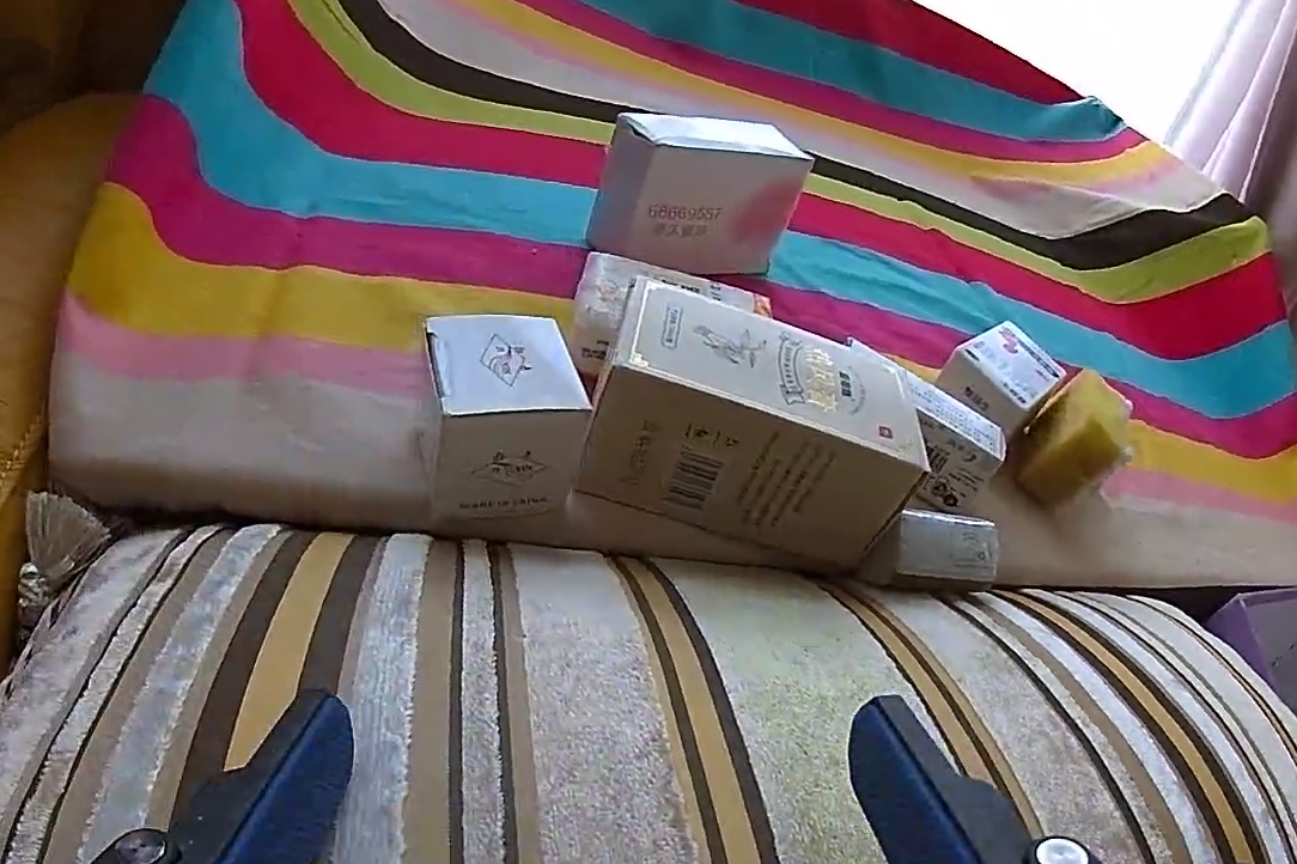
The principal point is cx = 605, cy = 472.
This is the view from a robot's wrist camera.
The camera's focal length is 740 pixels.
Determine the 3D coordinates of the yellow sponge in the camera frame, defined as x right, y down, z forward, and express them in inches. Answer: (7.7, -1.0, 10.2)
